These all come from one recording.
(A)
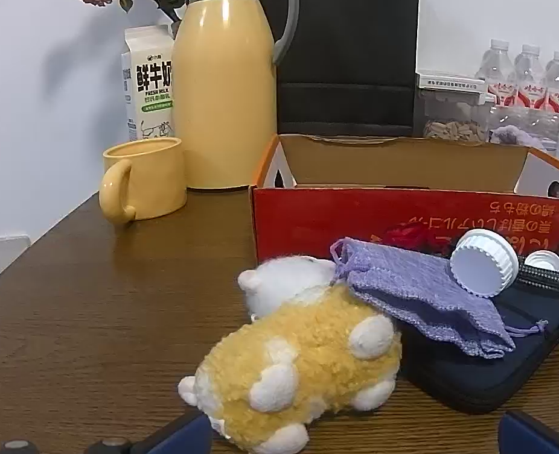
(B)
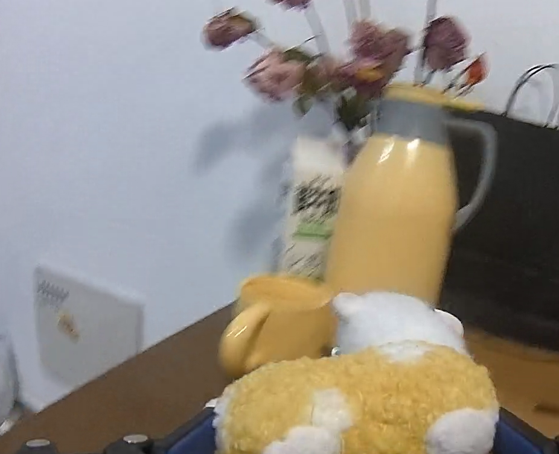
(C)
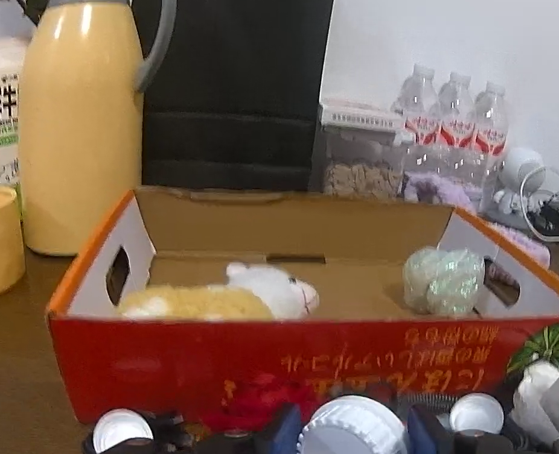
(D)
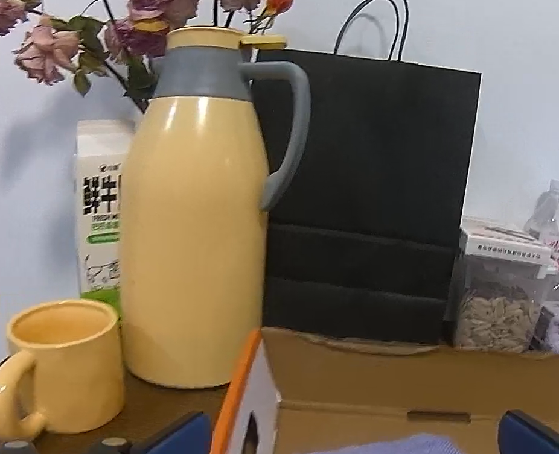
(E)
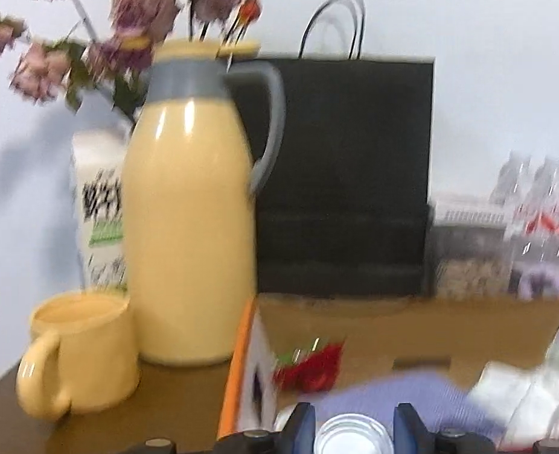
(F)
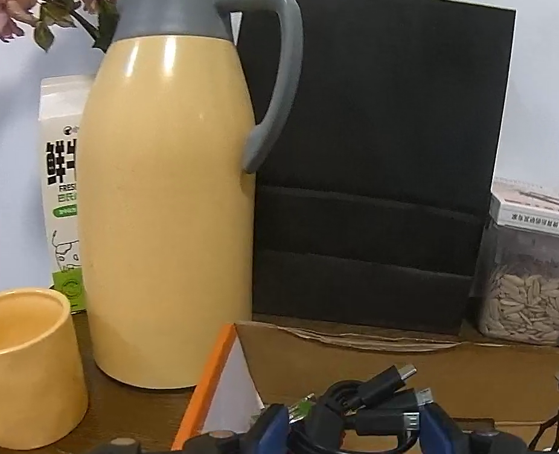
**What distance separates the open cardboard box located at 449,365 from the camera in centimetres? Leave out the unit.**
27.3

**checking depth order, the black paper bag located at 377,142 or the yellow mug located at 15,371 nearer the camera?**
yellow mug

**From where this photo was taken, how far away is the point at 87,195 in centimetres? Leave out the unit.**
29.9

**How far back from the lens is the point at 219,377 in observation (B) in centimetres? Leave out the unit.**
42.2

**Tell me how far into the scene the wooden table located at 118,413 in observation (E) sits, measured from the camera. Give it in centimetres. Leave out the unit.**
33.8

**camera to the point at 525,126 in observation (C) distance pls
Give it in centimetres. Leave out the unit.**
69.8

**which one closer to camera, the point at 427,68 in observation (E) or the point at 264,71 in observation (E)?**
point at 264,71 in observation (E)

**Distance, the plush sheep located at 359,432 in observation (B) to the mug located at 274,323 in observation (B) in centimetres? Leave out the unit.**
31.1

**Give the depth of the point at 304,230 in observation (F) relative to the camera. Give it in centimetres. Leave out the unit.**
43.9

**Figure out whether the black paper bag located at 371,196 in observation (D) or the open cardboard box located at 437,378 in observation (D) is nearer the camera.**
open cardboard box

